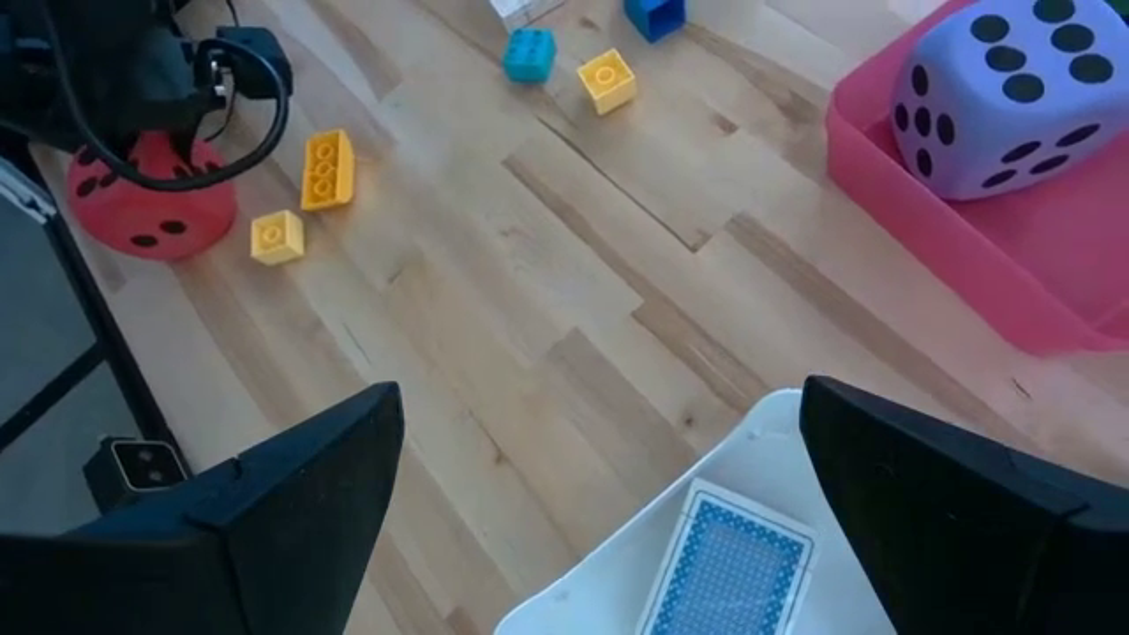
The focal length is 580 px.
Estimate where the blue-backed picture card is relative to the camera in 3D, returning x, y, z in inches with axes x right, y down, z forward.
3.2, 5.1, 10.8

